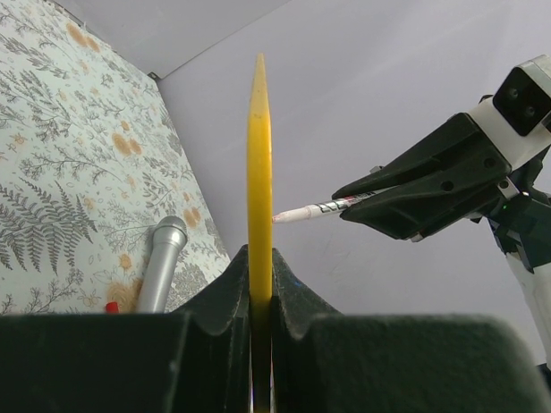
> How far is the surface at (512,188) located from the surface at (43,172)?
43.2cm
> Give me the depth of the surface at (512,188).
26.2cm
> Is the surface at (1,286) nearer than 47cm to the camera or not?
Yes
